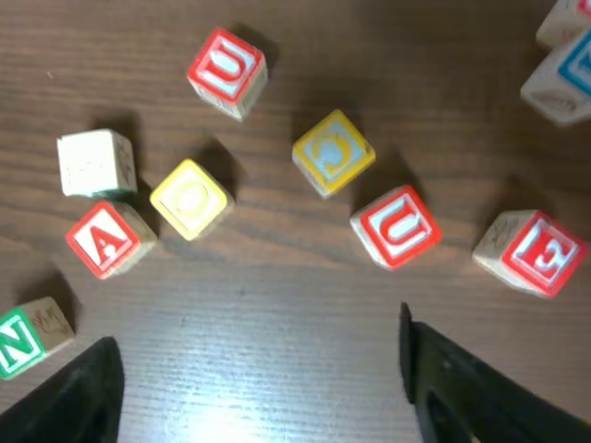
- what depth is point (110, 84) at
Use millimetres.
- about 224 mm
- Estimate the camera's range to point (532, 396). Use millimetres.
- about 66 mm
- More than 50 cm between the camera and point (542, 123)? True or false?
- false
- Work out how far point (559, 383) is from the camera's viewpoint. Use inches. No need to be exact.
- about 9 in
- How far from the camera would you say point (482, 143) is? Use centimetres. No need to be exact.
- about 23 cm
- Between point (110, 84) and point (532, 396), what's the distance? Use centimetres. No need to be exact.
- about 24 cm
